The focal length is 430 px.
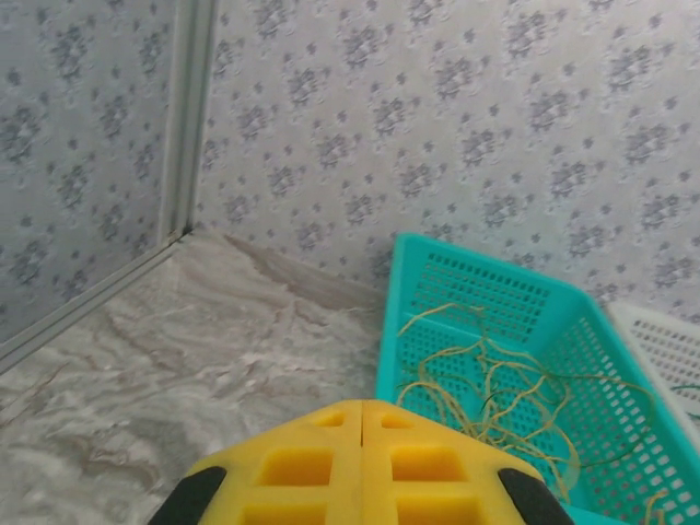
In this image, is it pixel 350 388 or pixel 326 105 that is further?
pixel 326 105

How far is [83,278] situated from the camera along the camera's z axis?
19.79 inches

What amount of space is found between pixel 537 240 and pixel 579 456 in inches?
10.29

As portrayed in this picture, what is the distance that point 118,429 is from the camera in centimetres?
33.0

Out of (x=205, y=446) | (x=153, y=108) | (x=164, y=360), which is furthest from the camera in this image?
(x=153, y=108)

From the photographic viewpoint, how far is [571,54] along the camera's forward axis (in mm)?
464

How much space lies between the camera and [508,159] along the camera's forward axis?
1.720 ft

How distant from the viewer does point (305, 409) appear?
398mm

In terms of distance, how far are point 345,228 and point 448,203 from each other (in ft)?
0.483

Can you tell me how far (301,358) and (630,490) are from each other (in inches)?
12.53

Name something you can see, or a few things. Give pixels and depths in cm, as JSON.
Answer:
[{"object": "marble worktop", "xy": [164, 361], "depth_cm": 39.8}]

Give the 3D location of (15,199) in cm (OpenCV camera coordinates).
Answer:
(-30.1, -5.6, 37.7)

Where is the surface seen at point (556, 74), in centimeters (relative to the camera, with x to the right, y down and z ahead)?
(22.5, -21.0, 47.5)

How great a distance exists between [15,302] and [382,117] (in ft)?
1.458

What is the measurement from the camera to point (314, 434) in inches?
2.91

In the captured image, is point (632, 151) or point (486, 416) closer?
point (486, 416)

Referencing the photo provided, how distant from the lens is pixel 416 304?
570mm

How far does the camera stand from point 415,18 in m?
0.481
